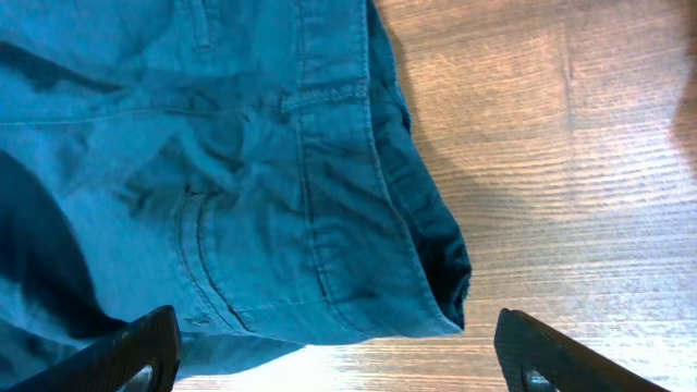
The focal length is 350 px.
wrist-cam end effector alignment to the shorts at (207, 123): Left 8.9 cm, up 1.9 cm.
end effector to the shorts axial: 15.1 cm.
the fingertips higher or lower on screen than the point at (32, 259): Lower.
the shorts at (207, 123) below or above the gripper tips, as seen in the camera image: Above.
